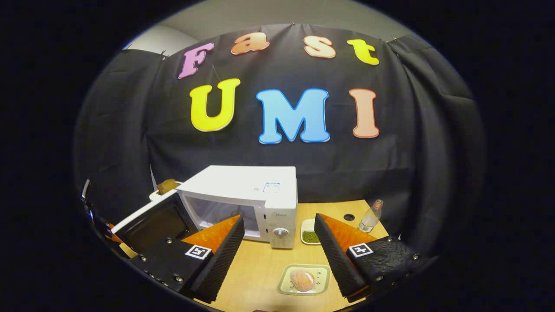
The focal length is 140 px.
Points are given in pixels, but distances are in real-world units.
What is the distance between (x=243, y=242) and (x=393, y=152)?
88.2 centimetres

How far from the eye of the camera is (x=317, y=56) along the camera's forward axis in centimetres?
51.7

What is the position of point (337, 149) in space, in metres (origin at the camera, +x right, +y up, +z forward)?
(0.285, 0.049, 0.620)

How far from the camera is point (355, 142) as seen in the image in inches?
23.72

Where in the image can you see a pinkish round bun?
(301, 279)

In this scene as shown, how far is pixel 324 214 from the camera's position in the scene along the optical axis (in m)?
0.57

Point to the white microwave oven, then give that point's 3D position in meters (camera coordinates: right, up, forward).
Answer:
(251,195), at (-0.074, -0.114, 0.367)

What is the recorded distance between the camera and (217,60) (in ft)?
1.77

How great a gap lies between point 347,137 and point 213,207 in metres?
0.74

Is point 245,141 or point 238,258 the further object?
point 245,141

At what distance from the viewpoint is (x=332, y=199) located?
0.66 m

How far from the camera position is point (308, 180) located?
26.04 inches

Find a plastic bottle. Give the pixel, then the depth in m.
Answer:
(371, 219), 0.319 m

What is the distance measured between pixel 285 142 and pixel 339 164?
29.3 centimetres

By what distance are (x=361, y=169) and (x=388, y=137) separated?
0.862 feet

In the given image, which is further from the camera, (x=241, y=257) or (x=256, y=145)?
(x=256, y=145)

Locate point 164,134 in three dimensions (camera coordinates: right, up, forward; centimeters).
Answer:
(-72.1, 17.4, 64.3)

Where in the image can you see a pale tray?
(322, 281)

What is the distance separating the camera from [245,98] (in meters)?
0.60

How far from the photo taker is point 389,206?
1.984ft

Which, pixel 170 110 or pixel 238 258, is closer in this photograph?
pixel 238 258
